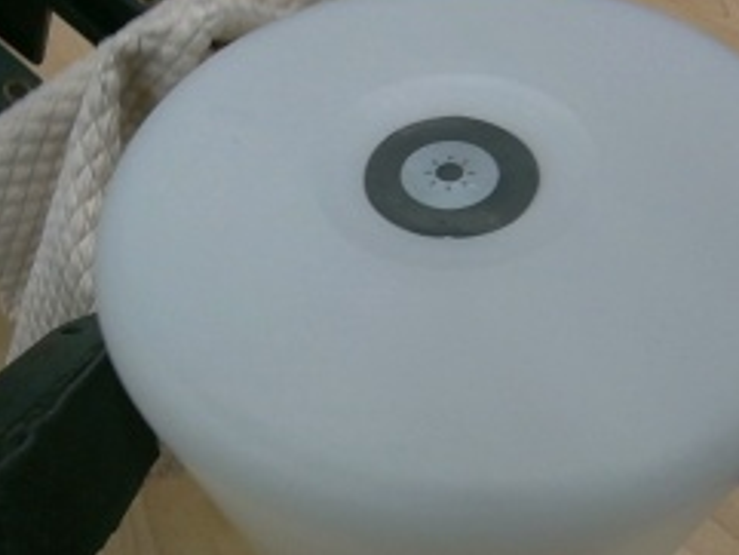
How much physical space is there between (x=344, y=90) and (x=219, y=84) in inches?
0.60

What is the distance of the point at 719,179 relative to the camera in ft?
0.215

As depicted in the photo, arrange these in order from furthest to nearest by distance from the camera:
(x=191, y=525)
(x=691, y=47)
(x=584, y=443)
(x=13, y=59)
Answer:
(x=191, y=525) → (x=13, y=59) → (x=691, y=47) → (x=584, y=443)

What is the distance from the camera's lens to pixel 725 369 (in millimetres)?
54

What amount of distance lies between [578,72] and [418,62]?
0.060ft

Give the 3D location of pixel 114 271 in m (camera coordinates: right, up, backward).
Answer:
(-0.025, 0.001, -0.066)

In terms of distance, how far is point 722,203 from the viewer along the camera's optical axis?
6.4cm

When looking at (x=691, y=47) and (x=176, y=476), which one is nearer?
(x=691, y=47)

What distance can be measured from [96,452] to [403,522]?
4.0cm

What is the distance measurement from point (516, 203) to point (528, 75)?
19mm

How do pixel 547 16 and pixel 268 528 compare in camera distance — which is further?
pixel 547 16

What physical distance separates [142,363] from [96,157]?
0.227 ft

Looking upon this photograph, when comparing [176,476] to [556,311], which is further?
[176,476]

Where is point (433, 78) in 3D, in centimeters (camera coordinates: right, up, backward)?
(0.7, 2.3, -7.7)

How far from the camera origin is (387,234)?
6.4 cm

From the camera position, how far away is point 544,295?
0.194 ft

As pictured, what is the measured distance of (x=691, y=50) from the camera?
0.076m

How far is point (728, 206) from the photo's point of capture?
63mm

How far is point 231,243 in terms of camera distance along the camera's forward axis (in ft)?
0.215

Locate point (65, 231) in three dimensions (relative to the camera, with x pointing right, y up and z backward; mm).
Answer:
(-53, 8, -117)

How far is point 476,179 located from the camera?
67 mm

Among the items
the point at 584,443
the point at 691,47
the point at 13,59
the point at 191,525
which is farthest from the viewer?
the point at 191,525
